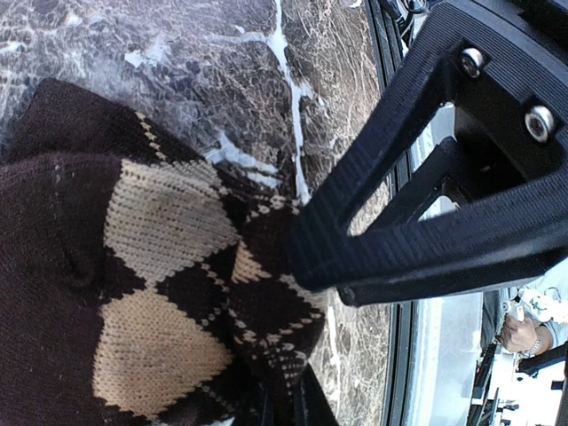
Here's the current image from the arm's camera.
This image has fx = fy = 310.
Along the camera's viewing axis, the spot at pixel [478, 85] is 2.3 inches out.
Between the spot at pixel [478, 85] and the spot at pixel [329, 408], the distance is 3.3 inches.
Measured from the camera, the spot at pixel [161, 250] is 2.8 inches away.
